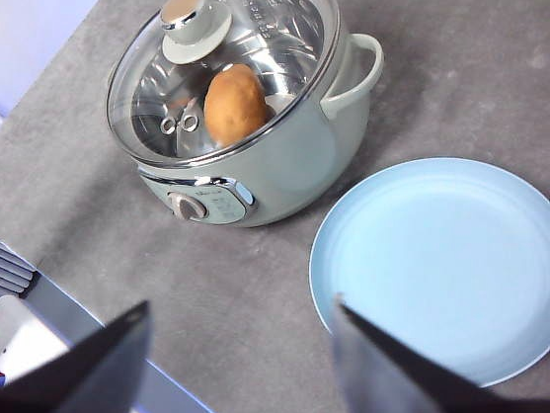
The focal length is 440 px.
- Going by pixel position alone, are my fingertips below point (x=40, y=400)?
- no
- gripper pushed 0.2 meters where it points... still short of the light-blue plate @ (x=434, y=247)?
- yes
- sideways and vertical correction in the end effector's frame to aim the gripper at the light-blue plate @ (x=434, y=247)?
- right: 0.168 meters; down: 0.085 meters
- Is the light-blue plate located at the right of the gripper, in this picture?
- yes
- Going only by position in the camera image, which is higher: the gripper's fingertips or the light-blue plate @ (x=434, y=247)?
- the light-blue plate @ (x=434, y=247)
